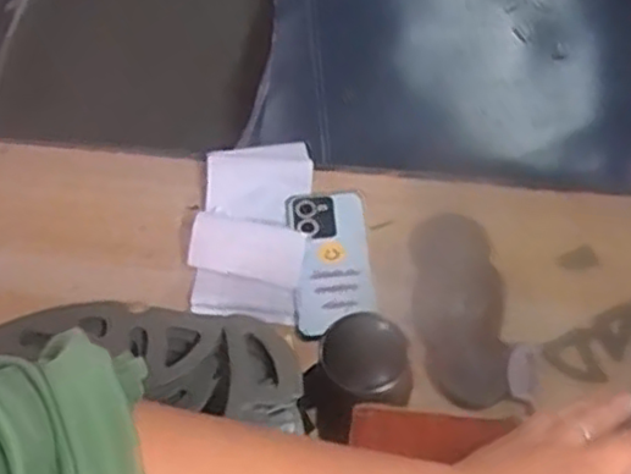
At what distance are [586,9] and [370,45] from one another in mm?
387

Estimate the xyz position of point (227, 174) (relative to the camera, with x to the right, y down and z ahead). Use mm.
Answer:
(-94, -68, 870)

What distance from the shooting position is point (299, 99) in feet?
4.144

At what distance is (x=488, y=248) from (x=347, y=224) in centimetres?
15.2

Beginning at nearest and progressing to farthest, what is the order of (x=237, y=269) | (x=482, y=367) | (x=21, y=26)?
(x=482, y=367) < (x=237, y=269) < (x=21, y=26)

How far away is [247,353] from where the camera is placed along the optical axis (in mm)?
538

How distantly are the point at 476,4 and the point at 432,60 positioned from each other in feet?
0.509

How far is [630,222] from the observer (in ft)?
2.711

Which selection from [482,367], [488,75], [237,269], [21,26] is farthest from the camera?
[21,26]

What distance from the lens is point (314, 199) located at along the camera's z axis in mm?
875

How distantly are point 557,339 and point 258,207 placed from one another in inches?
13.14

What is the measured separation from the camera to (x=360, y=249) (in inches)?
33.14

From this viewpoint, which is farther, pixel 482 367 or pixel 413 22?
pixel 413 22

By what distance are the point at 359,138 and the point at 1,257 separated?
559 mm

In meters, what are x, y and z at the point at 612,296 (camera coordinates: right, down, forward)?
(0.293, 0.059, 0.788)

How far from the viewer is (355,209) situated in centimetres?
87.1

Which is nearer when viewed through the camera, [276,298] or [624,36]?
[276,298]

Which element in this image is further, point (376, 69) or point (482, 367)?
point (376, 69)

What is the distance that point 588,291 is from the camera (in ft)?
2.592

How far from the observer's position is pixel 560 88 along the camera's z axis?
123.4 centimetres

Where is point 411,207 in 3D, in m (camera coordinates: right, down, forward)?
(0.105, -0.032, 0.869)

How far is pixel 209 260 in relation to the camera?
32.74 inches

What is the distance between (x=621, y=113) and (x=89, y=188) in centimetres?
80.1
